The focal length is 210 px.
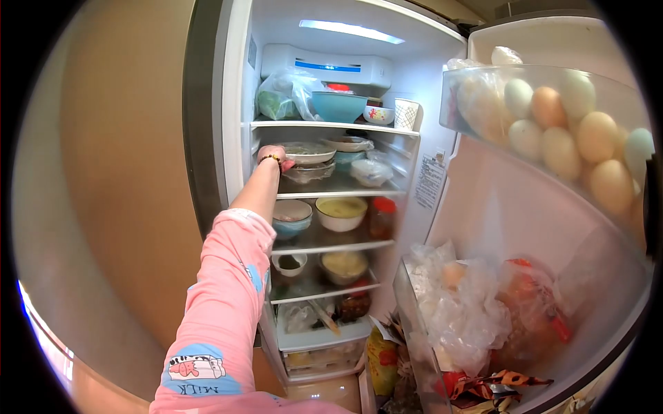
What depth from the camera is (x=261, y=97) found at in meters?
0.47

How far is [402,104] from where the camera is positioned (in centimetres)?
50.1

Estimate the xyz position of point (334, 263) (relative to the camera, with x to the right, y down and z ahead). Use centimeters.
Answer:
(-0.7, 23.8, 90.4)

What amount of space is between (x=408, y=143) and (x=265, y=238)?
18.99 inches

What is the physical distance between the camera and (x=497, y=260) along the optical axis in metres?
0.28

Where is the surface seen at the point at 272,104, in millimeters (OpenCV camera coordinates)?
(-153, -251, 454)

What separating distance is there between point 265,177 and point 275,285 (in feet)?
2.64

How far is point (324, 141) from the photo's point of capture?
63.6 cm

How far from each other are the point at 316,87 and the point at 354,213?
41.6cm

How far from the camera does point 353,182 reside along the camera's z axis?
2.598 ft

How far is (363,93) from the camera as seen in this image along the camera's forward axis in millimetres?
794

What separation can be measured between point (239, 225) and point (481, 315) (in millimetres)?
374

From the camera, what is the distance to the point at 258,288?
0.27 metres

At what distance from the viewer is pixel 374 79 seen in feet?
2.00

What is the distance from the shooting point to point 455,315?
0.25 meters

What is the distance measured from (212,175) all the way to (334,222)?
1.444 ft

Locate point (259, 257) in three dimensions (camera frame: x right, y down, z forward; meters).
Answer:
(-0.111, 0.070, 0.288)

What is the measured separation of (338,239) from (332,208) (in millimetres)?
293
